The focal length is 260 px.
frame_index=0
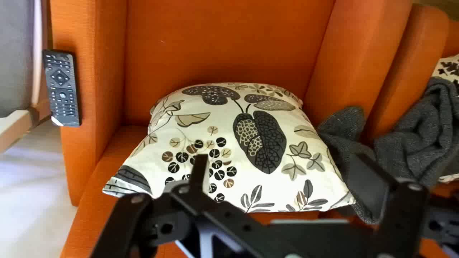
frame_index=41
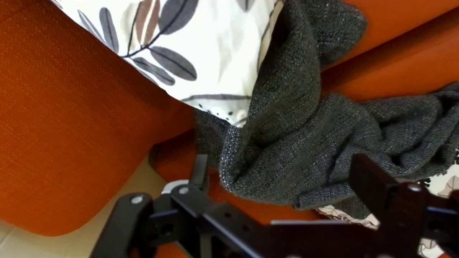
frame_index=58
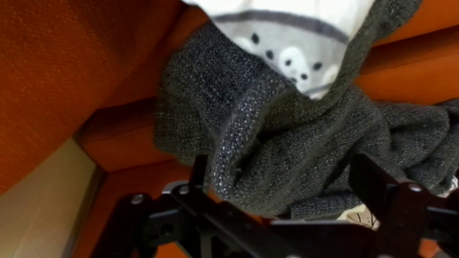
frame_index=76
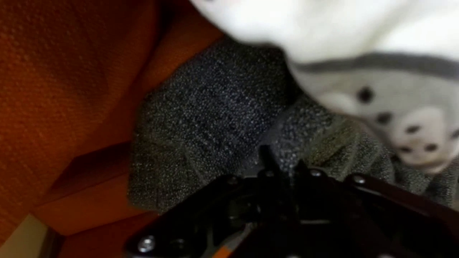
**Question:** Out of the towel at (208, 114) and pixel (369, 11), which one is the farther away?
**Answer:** That's the towel at (208, 114).

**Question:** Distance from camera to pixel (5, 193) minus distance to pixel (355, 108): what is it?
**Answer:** by 2.4 inches

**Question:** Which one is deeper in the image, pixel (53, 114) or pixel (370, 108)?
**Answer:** Pixel (53, 114) sits farther back.

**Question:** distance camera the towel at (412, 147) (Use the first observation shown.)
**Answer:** Close to 23.9 inches.

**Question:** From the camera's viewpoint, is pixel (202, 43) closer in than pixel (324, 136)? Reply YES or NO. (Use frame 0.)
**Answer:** NO

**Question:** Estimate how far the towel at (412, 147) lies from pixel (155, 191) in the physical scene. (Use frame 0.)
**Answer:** About 22.7 inches, straight-line.

